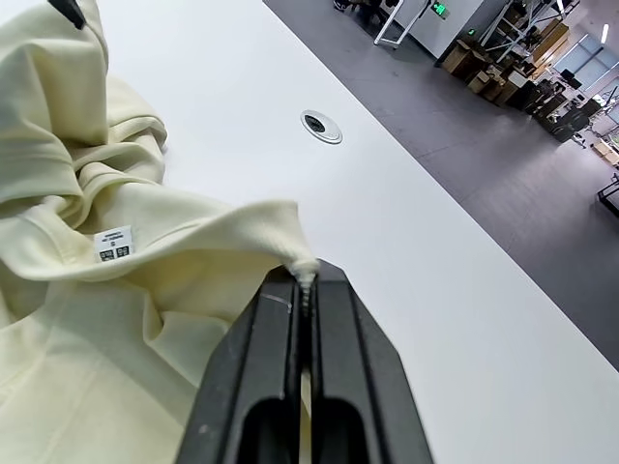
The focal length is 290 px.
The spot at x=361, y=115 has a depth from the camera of 0.438 m.
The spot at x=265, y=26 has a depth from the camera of 0.452 m.
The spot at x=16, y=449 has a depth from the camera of 0.103 m.
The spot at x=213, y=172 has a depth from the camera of 0.234 m.
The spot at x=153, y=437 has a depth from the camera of 0.123 m.
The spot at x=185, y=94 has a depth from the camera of 0.271 m.
